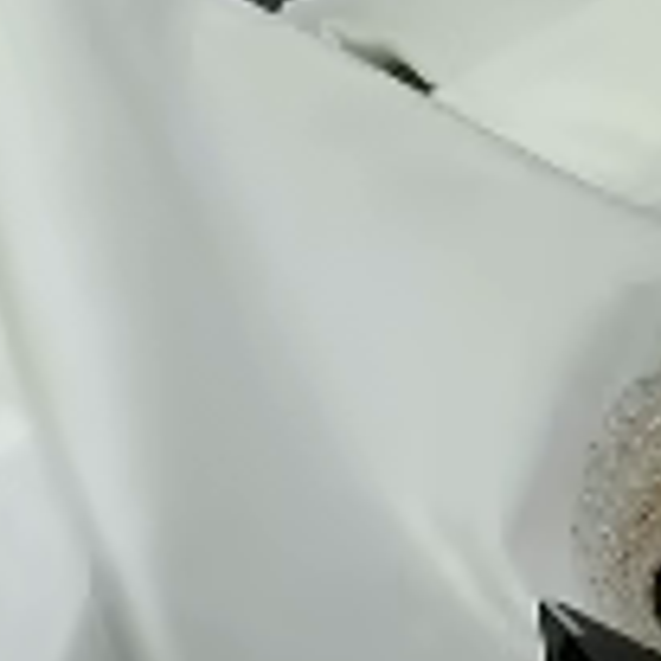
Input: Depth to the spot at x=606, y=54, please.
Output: Roughly 0.52 m from the viewpoint.
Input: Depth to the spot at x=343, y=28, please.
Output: Roughly 0.58 m from the viewpoint.
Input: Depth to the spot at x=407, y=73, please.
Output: Roughly 0.56 m from the viewpoint.
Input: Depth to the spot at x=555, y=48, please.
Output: Roughly 0.53 m from the viewpoint.
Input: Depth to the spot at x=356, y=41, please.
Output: Roughly 0.57 m from the viewpoint.
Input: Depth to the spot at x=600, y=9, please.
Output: Roughly 0.53 m from the viewpoint.
